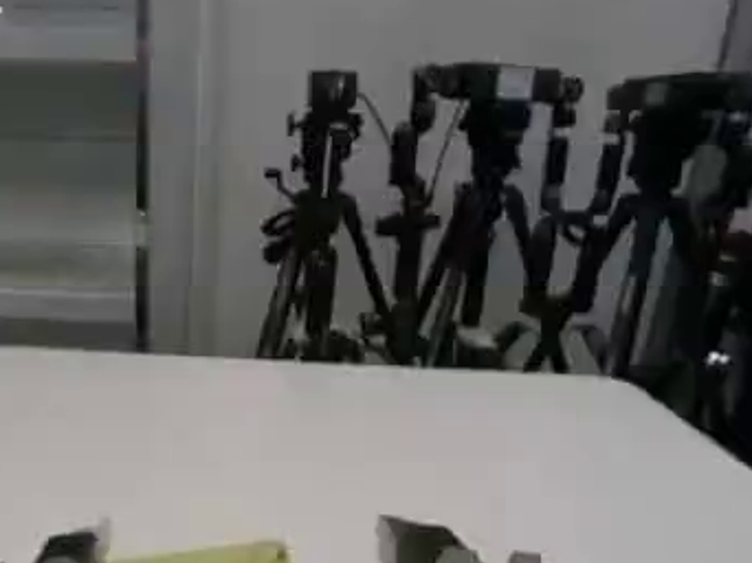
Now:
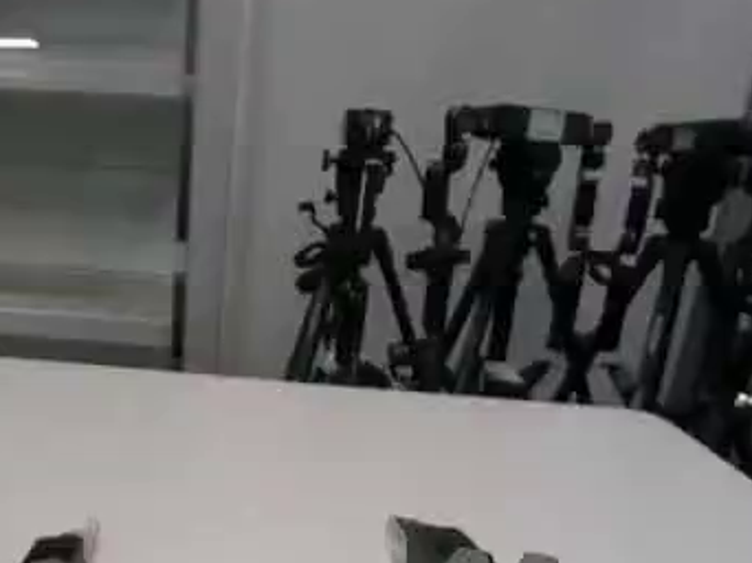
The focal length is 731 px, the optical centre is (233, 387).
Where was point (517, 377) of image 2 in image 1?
[491, 342]
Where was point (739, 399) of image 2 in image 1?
[711, 357]
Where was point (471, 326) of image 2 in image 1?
[444, 292]
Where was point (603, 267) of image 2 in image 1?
[576, 227]
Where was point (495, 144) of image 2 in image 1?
[464, 103]
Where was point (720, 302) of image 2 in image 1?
[692, 260]
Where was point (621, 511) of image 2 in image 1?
[589, 487]
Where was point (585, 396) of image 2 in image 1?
[561, 362]
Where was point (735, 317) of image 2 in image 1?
[707, 275]
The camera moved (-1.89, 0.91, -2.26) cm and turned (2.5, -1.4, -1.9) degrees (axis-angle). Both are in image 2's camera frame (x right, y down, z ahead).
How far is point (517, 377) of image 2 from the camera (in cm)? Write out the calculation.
In image 1: (491, 342)
Lens distortion: small
With the camera's turn undone = (491, 342) rotated by (-2.5, 1.4, 1.9) degrees = (512, 383)
Disparity in y = 383 - 377 = 6 px, too small to triangulate
Estimated depth ≈ 126.9 cm
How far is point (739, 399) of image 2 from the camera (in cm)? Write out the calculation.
In image 1: (711, 357)
Lens distortion: too large to triangulate
Estimated depth ≈ 103.4 cm
